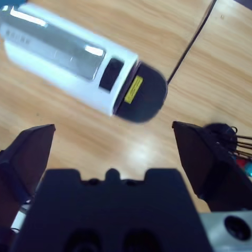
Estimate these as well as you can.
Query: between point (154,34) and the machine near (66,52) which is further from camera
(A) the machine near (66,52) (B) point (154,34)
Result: (B)
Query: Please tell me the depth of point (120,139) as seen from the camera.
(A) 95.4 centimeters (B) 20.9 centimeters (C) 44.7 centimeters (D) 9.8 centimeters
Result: (C)
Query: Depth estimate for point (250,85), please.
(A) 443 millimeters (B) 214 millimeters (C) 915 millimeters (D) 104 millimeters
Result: (A)
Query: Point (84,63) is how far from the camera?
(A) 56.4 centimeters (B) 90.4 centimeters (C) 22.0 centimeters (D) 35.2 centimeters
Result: (C)
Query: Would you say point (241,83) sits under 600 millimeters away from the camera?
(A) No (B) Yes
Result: (B)
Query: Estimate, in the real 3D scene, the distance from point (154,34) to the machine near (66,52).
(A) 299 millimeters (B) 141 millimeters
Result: (A)
